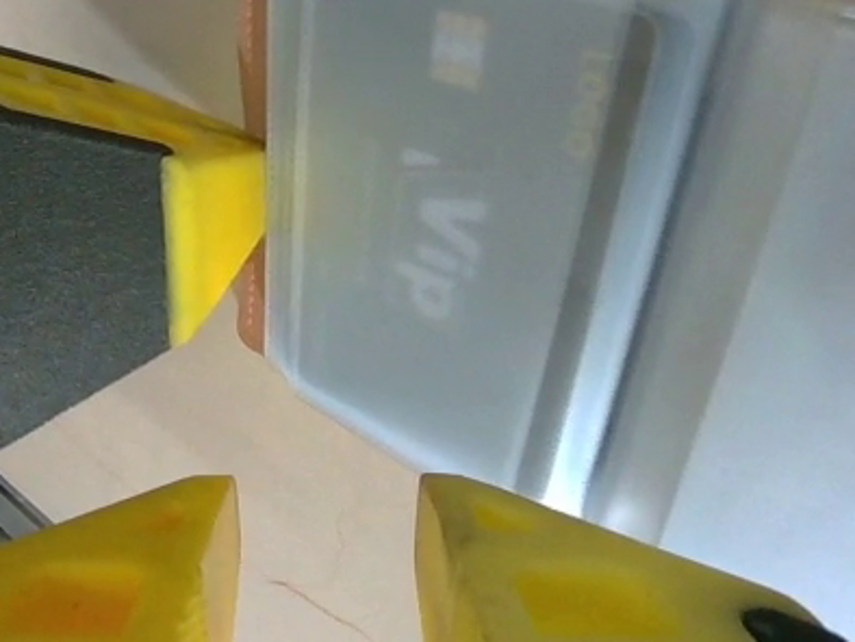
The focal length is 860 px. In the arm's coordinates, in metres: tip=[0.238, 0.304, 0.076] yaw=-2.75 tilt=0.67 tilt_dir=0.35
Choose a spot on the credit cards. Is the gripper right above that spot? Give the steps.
Credit cards: at (463, 202)
Spot straight below the gripper: (542, 317)
Gap right in the picture ≈ -0.015 m
Gap up in the picture ≈ 0.015 m
Picture right, in the arm's axes = (cos(yaw), sin(yaw)) = (cos(-2.75), sin(-2.75)) = (-0.924, -0.382)
Picture up, in the arm's axes = (-sin(yaw), cos(yaw)) = (0.382, -0.924)
Move = gap right * picture right + gap up * picture up = -0.015 * (-0.924, -0.382) + 0.015 * (0.382, -0.924) = (0.020, -0.008) m
New position = tip + move = (0.238, 0.304) + (0.020, -0.008) = (0.258, 0.296) m
Length of the move = sqrt(0.020^2 + (-0.008)^2) = 0.022 m
Lined up (within 0.02 m)? 0.022 >= 0.02, so no
